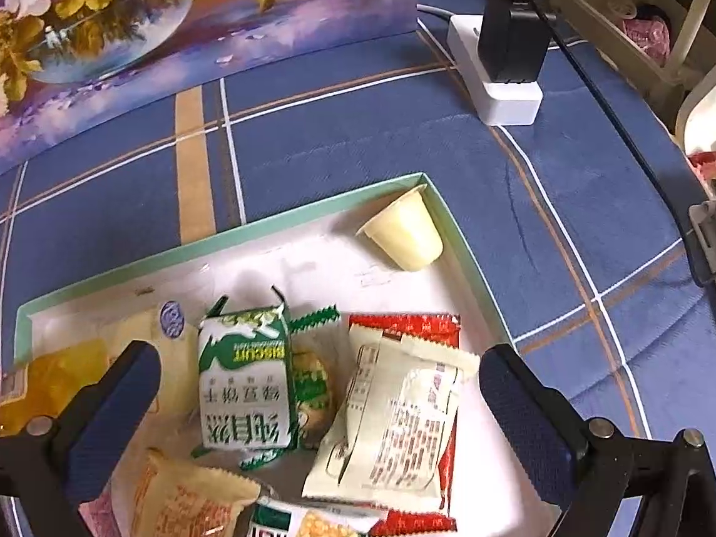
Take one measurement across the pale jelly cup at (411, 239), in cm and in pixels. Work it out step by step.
Real span ≈ 4.0 cm
Edges: (385, 206), (431, 264)
Apparent span = √((431 − 385)² + (264 − 206)²) = 74 px
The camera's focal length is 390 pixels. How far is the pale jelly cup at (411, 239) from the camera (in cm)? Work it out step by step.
Distance from the camera = focal length × real span / apparent span = 390 × 4.0 / 74 = 21.1 cm
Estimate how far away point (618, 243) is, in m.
0.206
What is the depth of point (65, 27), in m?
0.245
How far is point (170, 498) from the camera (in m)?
0.135
